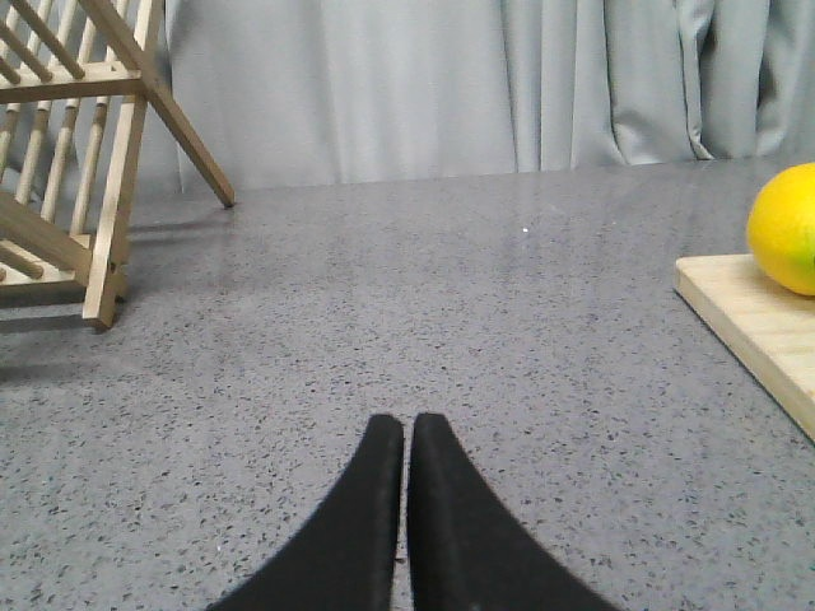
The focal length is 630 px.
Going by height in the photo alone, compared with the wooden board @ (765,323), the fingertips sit lower.
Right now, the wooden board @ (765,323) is 25.0cm from the gripper tips.
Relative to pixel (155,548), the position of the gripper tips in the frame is higher.
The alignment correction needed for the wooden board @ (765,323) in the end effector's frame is 17.2cm right and 5.3cm down.
